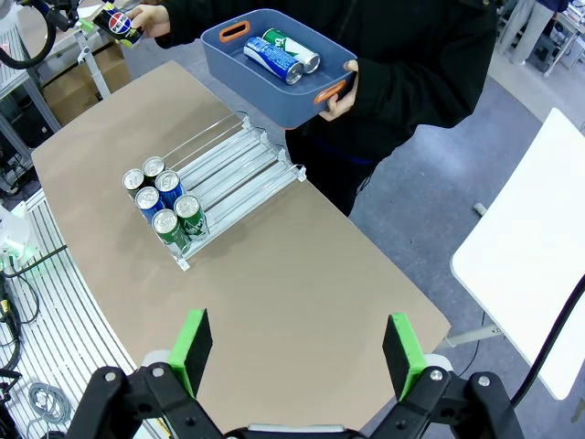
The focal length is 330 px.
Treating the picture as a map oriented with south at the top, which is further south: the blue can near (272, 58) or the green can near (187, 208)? the blue can
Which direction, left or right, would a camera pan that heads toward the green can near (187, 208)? left
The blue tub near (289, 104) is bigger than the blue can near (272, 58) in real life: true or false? true
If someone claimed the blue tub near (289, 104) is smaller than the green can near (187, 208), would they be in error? yes
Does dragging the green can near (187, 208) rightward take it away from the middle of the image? no
